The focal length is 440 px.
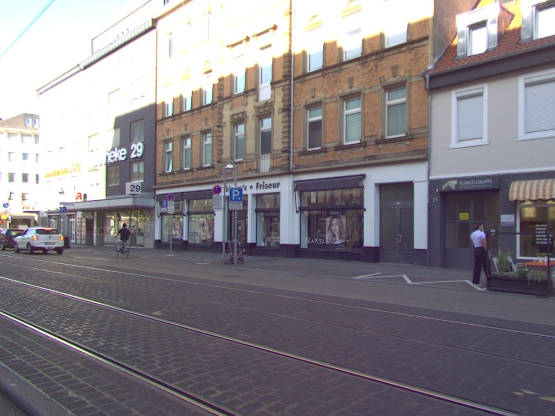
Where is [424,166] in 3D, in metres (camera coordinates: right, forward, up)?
(5.85, 16.98, 1.61)

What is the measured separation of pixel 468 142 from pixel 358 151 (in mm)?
4935

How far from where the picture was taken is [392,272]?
1544cm

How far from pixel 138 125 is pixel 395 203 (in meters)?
23.0

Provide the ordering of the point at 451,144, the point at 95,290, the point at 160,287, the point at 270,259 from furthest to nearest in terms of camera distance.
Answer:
the point at 270,259
the point at 451,144
the point at 160,287
the point at 95,290

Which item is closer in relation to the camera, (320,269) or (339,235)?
(320,269)

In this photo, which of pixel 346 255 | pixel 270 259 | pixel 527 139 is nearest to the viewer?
pixel 527 139

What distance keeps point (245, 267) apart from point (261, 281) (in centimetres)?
549

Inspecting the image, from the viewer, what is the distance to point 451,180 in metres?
16.0

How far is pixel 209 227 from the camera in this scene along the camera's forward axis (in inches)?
1102

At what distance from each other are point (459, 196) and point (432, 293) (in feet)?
30.0

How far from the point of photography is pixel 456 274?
1434 centimetres

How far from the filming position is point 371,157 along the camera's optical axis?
18670 mm

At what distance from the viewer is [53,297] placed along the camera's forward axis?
905 cm

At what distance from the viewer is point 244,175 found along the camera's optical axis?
24268 millimetres

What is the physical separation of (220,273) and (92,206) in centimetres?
2356

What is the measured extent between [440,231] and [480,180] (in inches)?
94.8

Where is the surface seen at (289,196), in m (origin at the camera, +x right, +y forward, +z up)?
(0.63, 22.07, 0.55)

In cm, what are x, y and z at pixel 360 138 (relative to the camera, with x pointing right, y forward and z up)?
(371, 1915, 300)

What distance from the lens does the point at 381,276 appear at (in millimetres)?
14366

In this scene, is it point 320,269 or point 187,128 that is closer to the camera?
point 320,269

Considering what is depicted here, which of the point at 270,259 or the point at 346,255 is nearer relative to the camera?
the point at 346,255

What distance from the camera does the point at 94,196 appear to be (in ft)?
128
